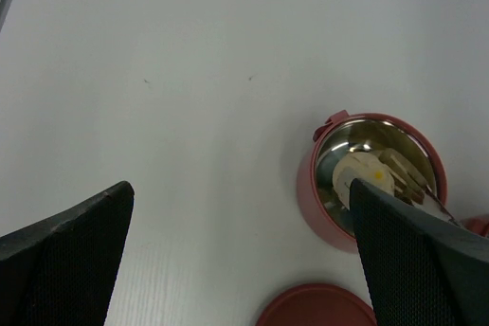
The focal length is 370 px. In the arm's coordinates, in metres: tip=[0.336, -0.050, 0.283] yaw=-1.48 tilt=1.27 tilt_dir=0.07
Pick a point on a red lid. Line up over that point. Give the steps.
Red lid: at (316, 325)
Spot straight below the gripper: (220, 253)
Error right in the image ≈ 0.100 m
Error up in the image ≈ -0.071 m
Image right, in the arm's axes = (cos(yaw), sin(yaw)) = (cos(-1.48), sin(-1.48)) = (0.091, -0.996)
Image up, in the arm's axes = (-sin(yaw), cos(yaw)) = (0.996, 0.091)
Move = error right × image right + error up × image up = 0.100 × (0.091, -0.996) + (-0.071) × (0.996, 0.091) = (-0.062, -0.106) m
New position = tip + move = (0.336, -0.050) + (-0.062, -0.106) = (0.274, -0.156) m
Distance to move = √((-0.062)² + (-0.106)²) = 0.123 m
Lined up to begin with (within 0.02 m)? 0.123 ≥ 0.02, so no
